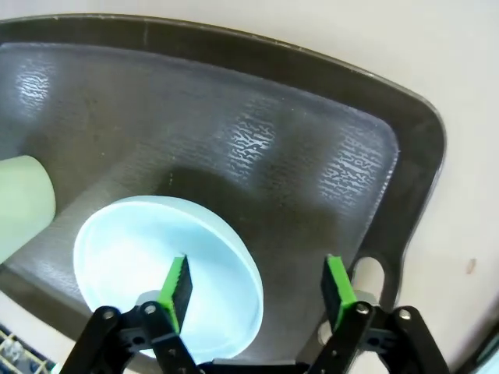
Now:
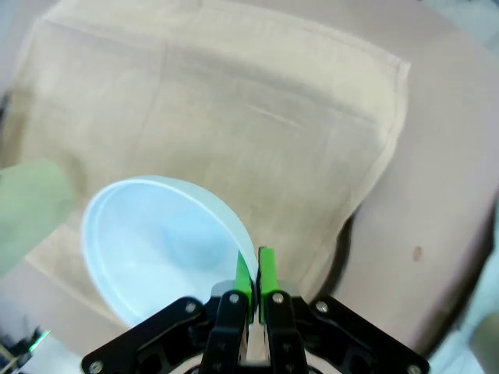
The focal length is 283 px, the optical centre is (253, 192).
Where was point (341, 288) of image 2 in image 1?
hidden
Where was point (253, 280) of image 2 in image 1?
on the gripper
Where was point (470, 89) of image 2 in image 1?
out of view
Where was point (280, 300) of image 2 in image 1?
on the gripper
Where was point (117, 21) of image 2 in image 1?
[57, 13]
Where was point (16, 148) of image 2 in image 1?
out of view
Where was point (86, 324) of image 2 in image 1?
hidden
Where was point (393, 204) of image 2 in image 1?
[447, 214]
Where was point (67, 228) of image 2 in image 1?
[51, 272]
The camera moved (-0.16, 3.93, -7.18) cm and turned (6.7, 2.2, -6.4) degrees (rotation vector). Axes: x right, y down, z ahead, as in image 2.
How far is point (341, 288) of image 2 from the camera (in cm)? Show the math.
Match in image 1: hidden, so can't triangulate
Depth ~ 26.2 cm
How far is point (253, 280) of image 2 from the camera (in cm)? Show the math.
Match in image 1: it moves with the camera, so can't triangulate
Depth ~ 12.4 cm
